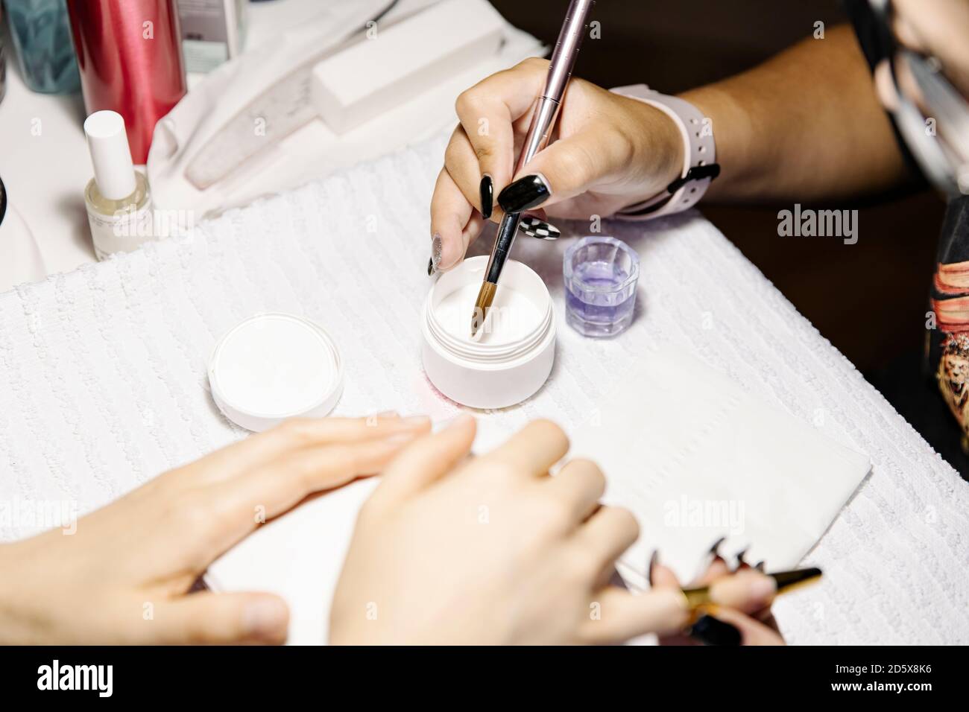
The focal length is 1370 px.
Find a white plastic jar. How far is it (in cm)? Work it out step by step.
Location: (499, 339)
Opposite edges: (481, 407), (485, 258)
Apparent span = sqrt((485 - 481)**2 + (407 - 258)**2) = 149 px
Real span ~ 6.0 cm
Depth = focal length * real span / apparent span = 1370 * 6.0 / 149 = 55.2 cm
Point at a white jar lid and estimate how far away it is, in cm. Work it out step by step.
Location: (275, 371)
Opposite edges: (209, 380), (340, 363)
Apparent span = sqrt((340 - 209)**2 + (380 - 363)**2) = 132 px
Real span ~ 5.4 cm
Depth = focal length * real span / apparent span = 1370 * 5.4 / 132 = 56.0 cm
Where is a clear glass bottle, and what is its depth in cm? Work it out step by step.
Location: (115, 189)
Opposite edges: (103, 112), (125, 251)
Apparent span = sqrt((125 - 103)**2 + (251 - 112)**2) = 141 px
Real span ~ 6.0 cm
Depth = focal length * real span / apparent span = 1370 * 6.0 / 141 = 58.3 cm
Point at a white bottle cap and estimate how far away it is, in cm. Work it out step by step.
Location: (109, 154)
Opposite edges: (100, 112), (119, 199)
Apparent span = sqrt((119 - 100)**2 + (199 - 112)**2) = 89 px
Real span ~ 3.7 cm
Depth = focal length * real span / apparent span = 1370 * 3.7 / 89 = 57.0 cm
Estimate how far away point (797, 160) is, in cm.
67.6
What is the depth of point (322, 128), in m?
0.663
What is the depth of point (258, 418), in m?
0.532
